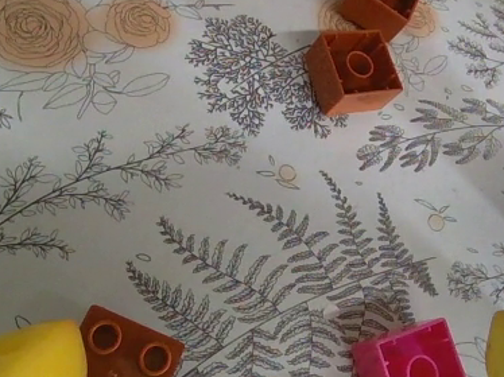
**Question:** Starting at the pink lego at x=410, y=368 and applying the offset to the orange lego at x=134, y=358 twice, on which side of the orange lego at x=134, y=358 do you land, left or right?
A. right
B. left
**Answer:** B

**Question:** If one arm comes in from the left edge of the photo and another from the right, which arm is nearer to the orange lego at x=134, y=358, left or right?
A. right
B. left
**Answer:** B

